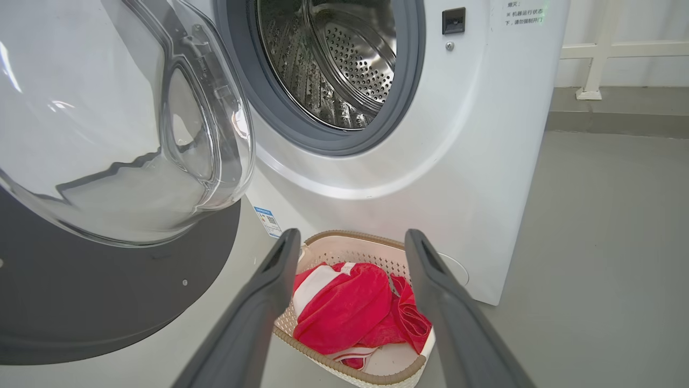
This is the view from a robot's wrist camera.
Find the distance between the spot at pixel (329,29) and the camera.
approx. 0.642 m
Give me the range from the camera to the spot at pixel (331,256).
approx. 0.542 m
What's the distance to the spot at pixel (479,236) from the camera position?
approx. 0.378 m
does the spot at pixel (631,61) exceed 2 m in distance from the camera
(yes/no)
no
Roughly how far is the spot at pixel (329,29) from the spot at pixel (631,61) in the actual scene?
approx. 1.014 m
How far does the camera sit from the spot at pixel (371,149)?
approx. 0.411 m
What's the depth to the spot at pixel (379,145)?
approx. 0.398 m
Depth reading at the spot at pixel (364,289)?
approx. 0.418 m
